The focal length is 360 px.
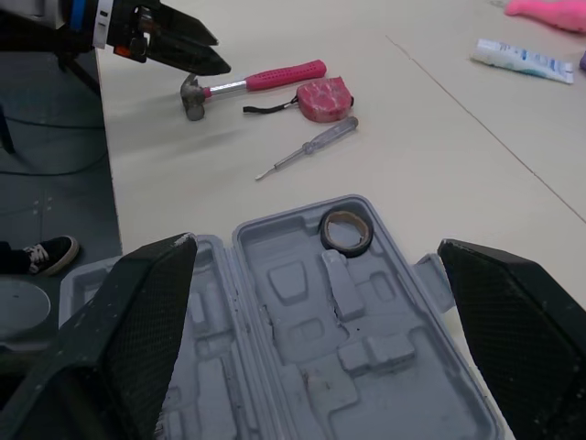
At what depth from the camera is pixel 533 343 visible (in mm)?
65

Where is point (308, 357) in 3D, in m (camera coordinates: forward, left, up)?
(0.244, -0.009, -0.091)

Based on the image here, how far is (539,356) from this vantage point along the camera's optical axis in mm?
64

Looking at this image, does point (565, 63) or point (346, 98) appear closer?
point (346, 98)

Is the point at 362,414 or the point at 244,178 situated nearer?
the point at 362,414

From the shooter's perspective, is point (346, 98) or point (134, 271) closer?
point (134, 271)

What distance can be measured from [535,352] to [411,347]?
0.595 feet

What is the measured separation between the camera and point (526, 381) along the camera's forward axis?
2.66 inches

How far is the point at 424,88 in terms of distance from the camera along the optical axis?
44.0cm

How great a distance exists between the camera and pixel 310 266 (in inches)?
11.21

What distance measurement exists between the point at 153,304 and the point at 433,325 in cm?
22.0

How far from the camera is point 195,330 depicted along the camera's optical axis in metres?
0.250

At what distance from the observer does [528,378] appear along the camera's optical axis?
67 mm

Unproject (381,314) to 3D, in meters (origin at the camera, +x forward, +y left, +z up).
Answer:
(0.259, -0.063, -0.066)

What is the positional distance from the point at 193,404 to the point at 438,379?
0.160 m

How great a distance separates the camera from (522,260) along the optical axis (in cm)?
7.6

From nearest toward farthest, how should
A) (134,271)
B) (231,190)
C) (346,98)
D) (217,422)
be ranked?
1. (134,271)
2. (217,422)
3. (231,190)
4. (346,98)

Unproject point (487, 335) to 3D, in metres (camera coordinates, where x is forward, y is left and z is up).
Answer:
(0.080, -0.044, -0.025)

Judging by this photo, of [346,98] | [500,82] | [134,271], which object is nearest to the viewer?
[134,271]

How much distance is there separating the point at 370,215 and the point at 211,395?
0.179 m

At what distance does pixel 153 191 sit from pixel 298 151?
0.146 meters

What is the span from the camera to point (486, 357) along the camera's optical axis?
0.080m
